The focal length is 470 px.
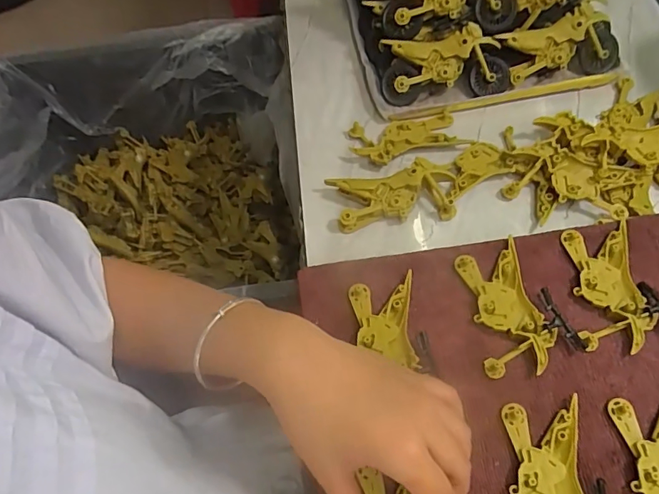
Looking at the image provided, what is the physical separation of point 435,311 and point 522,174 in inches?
5.73

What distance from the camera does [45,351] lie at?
23.0cm

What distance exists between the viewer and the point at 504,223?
0.375 meters

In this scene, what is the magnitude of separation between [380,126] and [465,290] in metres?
0.183

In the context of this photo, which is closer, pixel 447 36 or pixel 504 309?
pixel 504 309

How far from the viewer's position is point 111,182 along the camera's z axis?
78.5 centimetres

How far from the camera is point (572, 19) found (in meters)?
0.413

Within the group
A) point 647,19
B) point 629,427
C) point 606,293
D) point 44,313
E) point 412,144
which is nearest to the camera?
point 44,313

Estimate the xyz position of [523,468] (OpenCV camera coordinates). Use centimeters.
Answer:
(12.1, 13.8, 27.4)

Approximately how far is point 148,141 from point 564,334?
0.743 meters

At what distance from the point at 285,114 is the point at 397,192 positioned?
0.950ft

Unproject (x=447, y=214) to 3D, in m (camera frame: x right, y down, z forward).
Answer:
(0.099, -0.027, 0.384)

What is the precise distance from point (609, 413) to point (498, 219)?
166 mm

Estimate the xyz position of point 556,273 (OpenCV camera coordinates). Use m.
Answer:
(0.174, 0.020, 0.343)

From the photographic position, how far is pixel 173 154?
82.7 cm

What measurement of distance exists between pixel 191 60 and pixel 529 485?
0.668 metres

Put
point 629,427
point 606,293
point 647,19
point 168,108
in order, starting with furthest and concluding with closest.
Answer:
1. point 168,108
2. point 647,19
3. point 606,293
4. point 629,427

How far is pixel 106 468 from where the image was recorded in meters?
0.202

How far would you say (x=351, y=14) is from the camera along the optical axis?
526 millimetres

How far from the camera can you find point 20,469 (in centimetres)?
17.7

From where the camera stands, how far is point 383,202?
1.253 feet

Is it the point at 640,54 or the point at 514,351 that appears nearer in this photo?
the point at 514,351

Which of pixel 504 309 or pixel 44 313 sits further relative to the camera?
pixel 504 309
